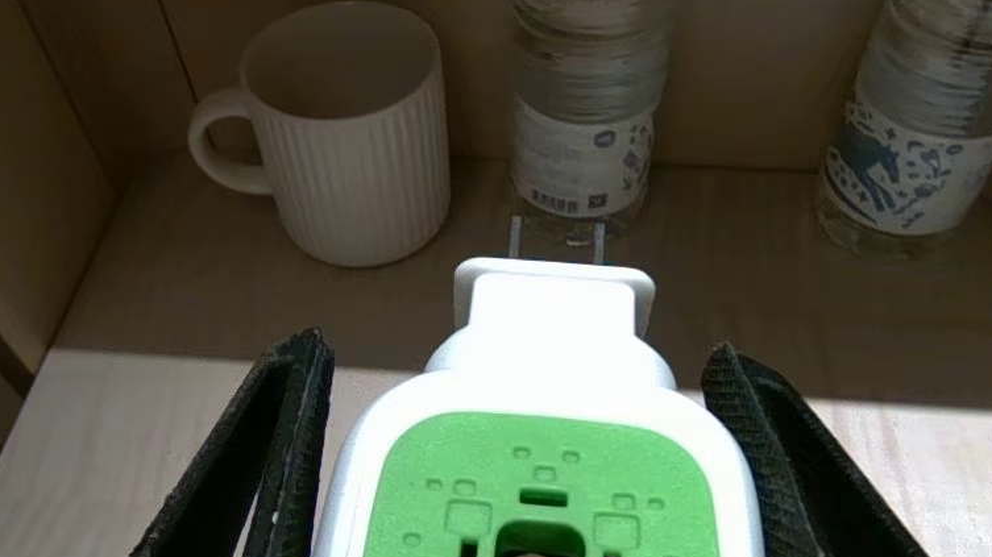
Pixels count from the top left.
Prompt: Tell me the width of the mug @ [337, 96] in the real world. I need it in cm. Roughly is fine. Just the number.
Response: 12

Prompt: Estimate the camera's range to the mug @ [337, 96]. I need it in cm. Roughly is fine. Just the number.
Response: 42

